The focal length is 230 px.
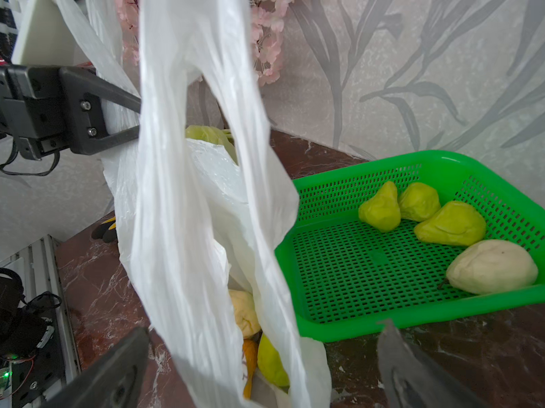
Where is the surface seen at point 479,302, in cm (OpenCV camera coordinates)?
(22.4, 10.0, 26.0)

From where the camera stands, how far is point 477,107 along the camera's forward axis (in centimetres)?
43.2

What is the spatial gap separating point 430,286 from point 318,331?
0.220 m

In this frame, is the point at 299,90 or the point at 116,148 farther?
the point at 299,90

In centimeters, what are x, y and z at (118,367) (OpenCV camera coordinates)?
(-5.0, 5.0, 7.2)

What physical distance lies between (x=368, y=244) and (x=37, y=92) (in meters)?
0.470

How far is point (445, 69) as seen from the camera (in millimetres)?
435

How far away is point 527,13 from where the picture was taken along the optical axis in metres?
0.342

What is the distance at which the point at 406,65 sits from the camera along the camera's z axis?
1.544ft

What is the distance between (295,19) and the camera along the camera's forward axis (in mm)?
574

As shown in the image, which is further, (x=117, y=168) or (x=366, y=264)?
(x=366, y=264)

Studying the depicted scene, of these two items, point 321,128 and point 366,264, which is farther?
point 321,128

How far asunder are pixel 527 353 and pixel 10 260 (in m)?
1.039

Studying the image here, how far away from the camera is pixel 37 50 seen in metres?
0.182

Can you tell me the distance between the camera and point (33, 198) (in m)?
0.562

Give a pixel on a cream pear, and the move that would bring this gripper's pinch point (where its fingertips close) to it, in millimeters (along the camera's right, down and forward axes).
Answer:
(491, 269), offset (290, 29, 220)

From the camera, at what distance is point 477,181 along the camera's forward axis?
0.396 metres

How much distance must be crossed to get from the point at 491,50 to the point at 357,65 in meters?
0.226
